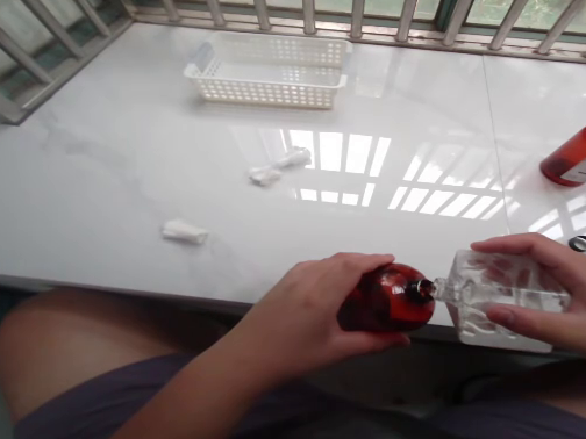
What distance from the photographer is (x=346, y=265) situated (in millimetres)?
329

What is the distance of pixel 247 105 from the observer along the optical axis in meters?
0.598

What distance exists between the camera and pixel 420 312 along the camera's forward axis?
33.7 centimetres

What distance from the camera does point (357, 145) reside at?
1140 millimetres

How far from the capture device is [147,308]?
66.7 centimetres

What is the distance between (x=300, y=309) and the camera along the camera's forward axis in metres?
0.322

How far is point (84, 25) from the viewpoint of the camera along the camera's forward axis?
70.1 cm

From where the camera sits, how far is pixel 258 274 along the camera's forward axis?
497mm
